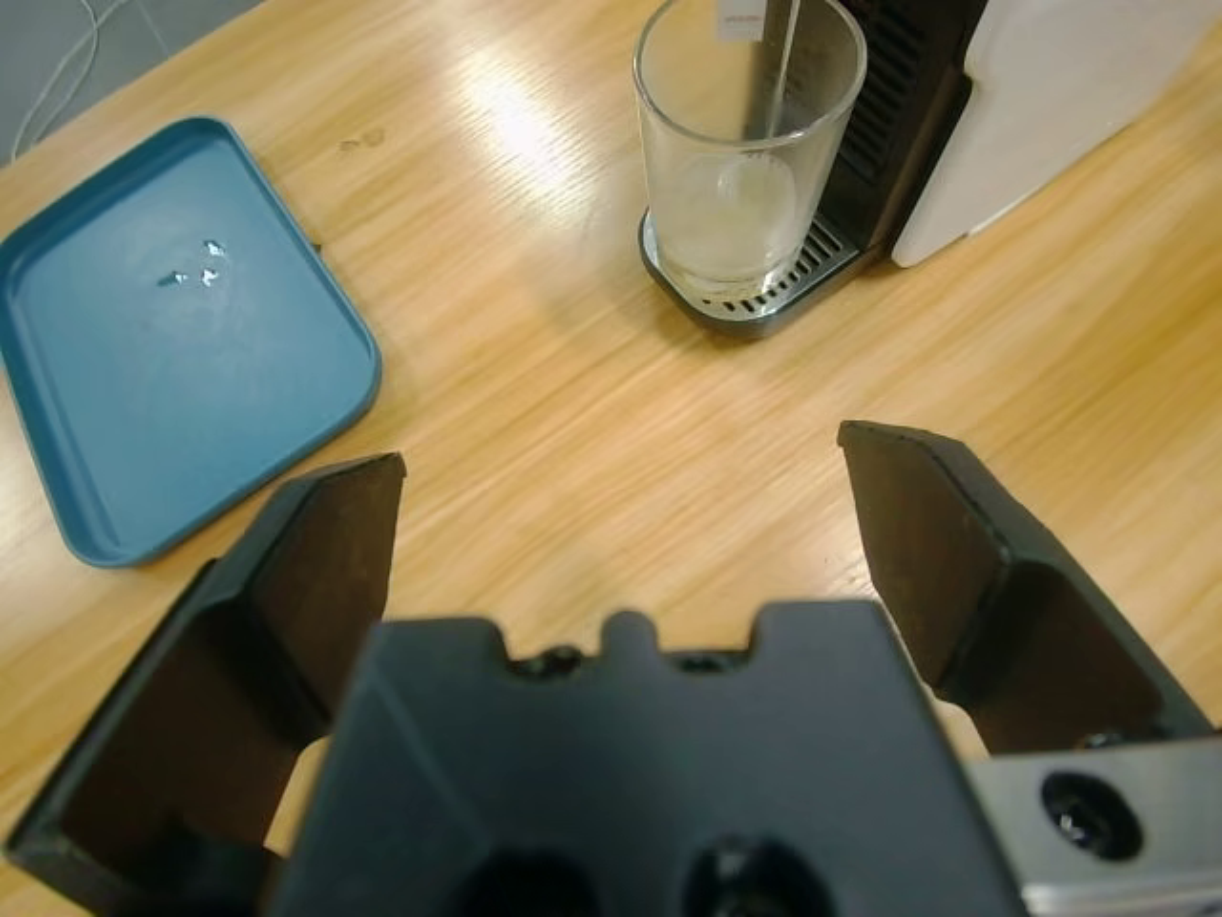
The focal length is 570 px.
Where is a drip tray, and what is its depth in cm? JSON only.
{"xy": [829, 253], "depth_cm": 24.5}
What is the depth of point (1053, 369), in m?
0.249
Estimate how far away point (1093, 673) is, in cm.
6.5
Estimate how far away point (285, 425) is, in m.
0.274
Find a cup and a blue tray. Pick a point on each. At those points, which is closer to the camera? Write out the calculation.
Cup: pixel (749, 85), depth ≈ 22.2 cm
Blue tray: pixel (184, 348), depth ≈ 29.2 cm
Compare the depths: 22.2 < 29.2
Closer: cup
